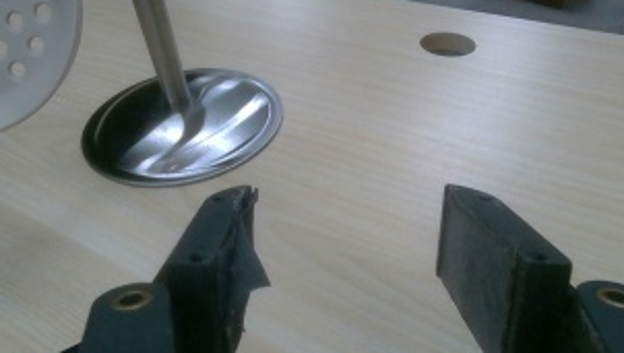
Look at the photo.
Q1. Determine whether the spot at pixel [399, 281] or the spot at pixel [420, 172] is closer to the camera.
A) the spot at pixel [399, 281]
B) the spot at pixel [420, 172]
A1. A)

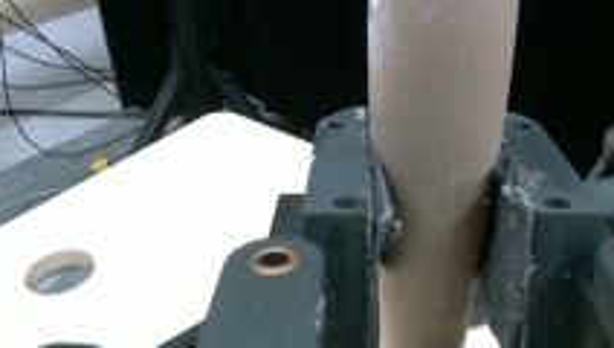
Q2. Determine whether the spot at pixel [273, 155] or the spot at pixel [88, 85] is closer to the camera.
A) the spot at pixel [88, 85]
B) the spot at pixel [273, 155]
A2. B)

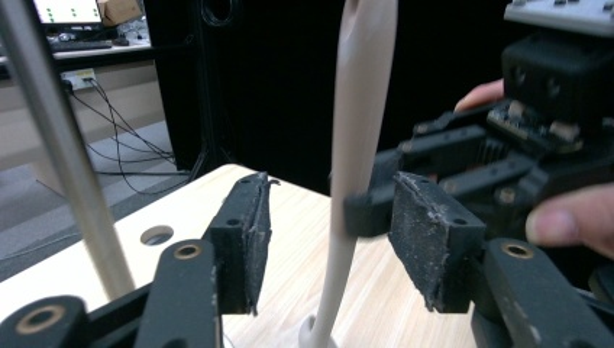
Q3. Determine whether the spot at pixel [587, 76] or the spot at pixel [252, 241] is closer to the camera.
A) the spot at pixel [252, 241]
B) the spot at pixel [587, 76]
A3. A)

